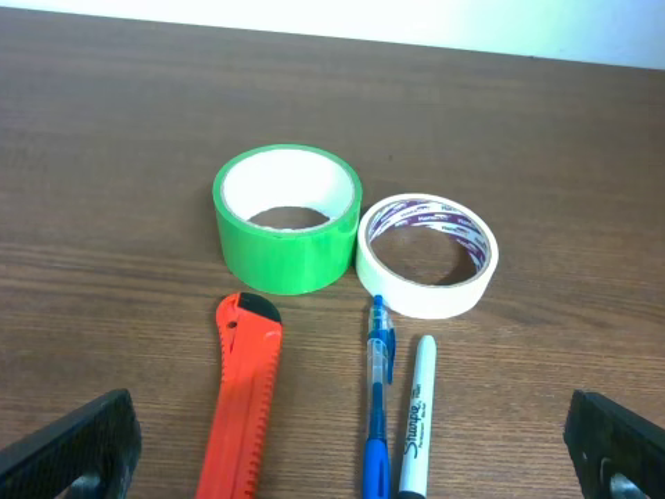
Measured directly from the gripper's fingertips, is the black marker at (417,415) more than 20 centimeters away? nope
Tell me if the blue pen at (377,402) is on the right or left side of the gripper as shown in the photo. right
In the picture, is the black marker at (417,415) further left or further right than the orange utility knife at (247,395)? right
